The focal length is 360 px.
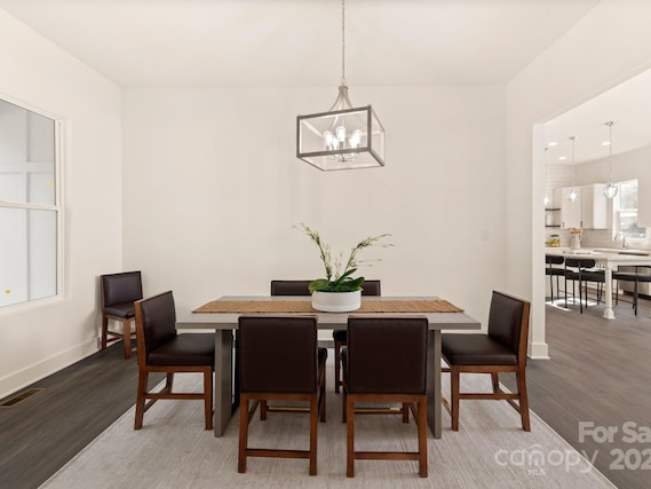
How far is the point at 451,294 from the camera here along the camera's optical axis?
409 cm

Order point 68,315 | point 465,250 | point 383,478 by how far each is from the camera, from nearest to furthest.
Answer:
point 383,478
point 68,315
point 465,250

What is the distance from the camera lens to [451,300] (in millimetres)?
4108

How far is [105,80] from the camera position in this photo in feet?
12.9

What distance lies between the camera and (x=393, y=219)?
4.11 meters

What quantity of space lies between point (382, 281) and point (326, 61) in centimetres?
239

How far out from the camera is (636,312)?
530 centimetres

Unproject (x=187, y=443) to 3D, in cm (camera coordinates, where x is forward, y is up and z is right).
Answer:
(213, -118, -82)

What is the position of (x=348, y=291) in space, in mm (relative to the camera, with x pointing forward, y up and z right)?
(2355, -309, 151)

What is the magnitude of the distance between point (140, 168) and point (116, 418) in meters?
2.81

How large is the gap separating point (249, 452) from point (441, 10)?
320 centimetres

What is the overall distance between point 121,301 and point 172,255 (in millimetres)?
707

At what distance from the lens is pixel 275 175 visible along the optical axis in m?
4.15

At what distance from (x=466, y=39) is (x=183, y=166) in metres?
3.19

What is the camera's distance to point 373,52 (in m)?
3.30

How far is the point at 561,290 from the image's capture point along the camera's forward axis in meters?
7.17

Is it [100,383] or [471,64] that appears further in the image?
[471,64]

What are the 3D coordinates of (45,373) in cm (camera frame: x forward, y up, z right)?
(315, -112, -244)

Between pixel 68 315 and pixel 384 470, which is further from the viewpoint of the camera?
pixel 68 315

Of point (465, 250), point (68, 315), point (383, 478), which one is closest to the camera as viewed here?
point (383, 478)

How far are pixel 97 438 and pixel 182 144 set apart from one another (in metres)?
3.07

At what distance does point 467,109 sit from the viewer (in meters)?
4.04

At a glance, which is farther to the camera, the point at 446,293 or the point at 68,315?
the point at 446,293
